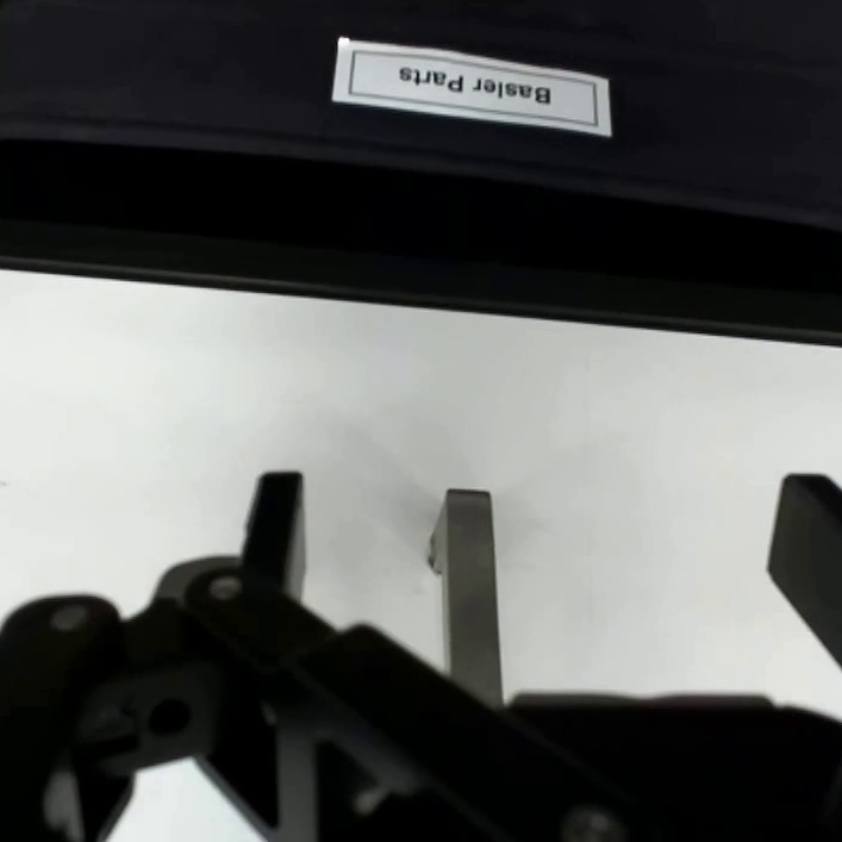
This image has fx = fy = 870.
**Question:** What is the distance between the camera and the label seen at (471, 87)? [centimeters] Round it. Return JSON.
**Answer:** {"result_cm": 28}

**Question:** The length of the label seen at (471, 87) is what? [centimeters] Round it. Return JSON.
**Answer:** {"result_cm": 9}

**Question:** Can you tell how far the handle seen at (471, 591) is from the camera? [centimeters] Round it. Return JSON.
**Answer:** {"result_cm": 21}

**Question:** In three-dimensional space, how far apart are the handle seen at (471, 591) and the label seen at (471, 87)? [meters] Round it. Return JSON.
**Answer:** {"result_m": 0.17}

